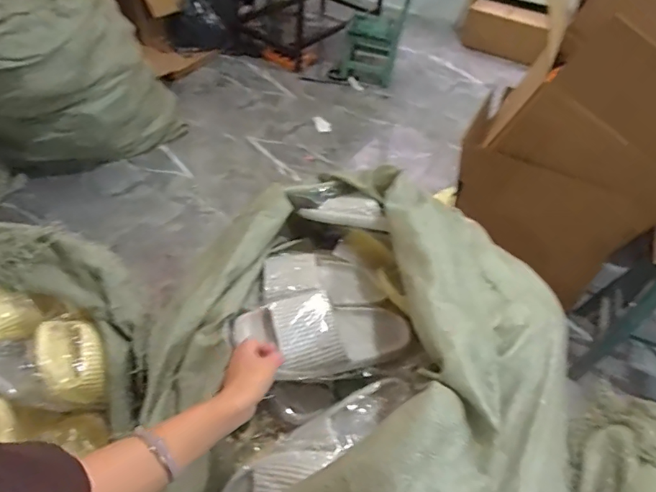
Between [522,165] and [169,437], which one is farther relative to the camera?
[522,165]

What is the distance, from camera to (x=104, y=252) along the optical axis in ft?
2.295

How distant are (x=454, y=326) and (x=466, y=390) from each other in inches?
3.38

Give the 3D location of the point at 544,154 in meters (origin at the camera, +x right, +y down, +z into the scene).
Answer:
(0.673, -0.285, 1.407)

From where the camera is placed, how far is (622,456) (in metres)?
0.700

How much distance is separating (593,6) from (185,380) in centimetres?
154.8

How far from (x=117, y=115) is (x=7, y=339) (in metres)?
1.428

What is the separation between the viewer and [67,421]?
686 mm

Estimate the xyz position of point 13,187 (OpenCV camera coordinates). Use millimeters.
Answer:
(-1147, -215, 1829)

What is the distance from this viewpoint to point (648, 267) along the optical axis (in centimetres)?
134.1

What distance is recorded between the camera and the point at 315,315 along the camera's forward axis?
69.2 centimetres

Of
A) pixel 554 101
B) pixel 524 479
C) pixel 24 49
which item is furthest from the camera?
pixel 24 49

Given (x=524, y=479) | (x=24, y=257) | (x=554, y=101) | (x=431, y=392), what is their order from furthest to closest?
(x=554, y=101) > (x=24, y=257) > (x=524, y=479) > (x=431, y=392)

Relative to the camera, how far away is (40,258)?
69.0 cm

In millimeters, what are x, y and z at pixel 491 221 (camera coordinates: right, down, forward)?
(531, -80, 1476)

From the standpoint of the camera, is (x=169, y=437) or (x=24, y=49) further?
(x=24, y=49)

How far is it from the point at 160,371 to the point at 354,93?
2452 mm

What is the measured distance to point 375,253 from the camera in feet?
2.767

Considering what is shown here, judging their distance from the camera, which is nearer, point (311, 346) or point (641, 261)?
point (311, 346)

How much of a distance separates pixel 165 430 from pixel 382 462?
0.225 m

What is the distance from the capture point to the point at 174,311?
68.9cm

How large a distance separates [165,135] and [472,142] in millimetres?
1438

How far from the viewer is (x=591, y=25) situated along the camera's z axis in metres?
1.396
